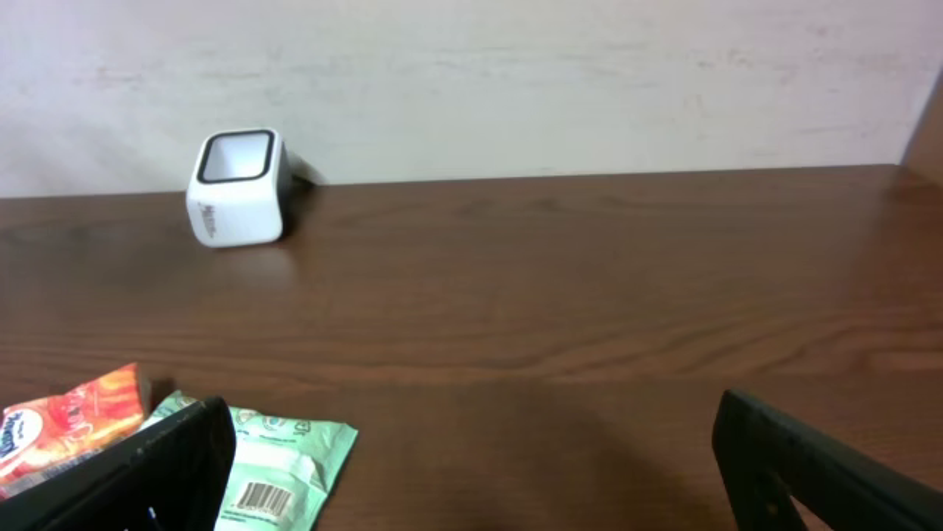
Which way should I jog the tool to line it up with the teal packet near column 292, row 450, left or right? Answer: Left
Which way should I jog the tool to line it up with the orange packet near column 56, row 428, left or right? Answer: Left
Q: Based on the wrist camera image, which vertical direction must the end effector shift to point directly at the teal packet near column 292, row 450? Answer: Down
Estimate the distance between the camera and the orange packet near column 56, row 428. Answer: 267 millimeters
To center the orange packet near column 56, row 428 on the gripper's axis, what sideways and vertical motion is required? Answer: Left 233 millimeters, down 125 millimeters
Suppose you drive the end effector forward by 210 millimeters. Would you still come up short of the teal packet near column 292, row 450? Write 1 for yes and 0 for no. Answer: 0
